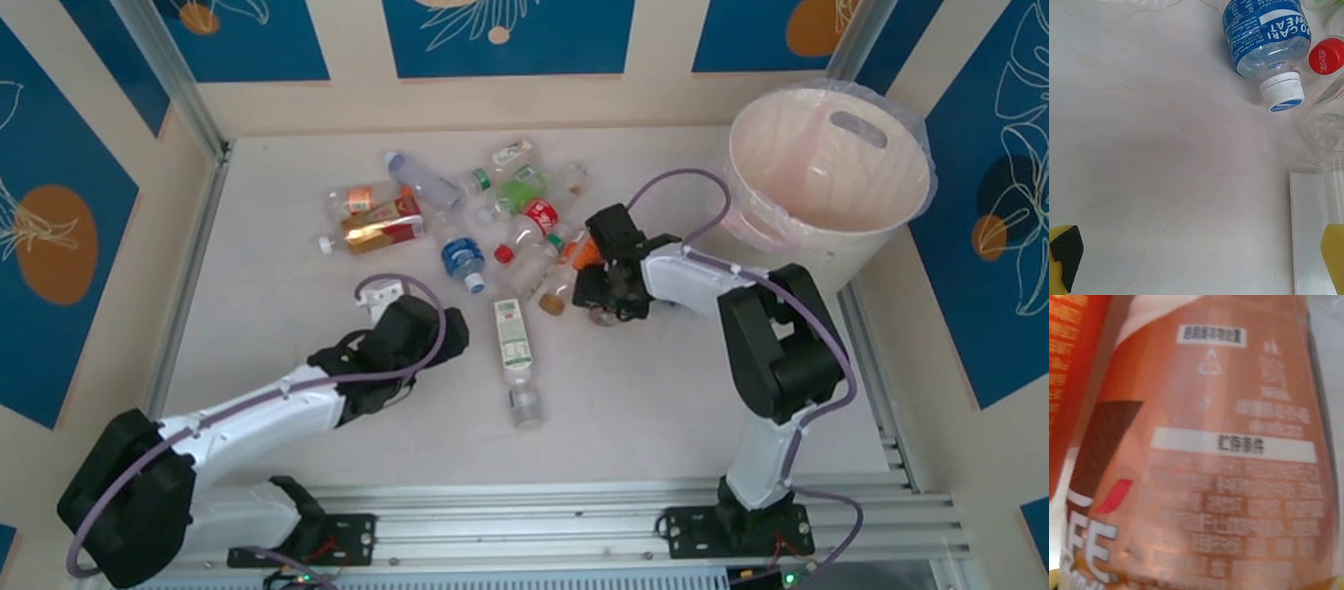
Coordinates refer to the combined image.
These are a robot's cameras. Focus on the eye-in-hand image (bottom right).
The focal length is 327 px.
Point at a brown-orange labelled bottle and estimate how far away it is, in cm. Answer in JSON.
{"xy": [1228, 519], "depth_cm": 5.1}
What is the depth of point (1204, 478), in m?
0.052
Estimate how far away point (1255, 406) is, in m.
0.056
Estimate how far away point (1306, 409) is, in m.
0.060
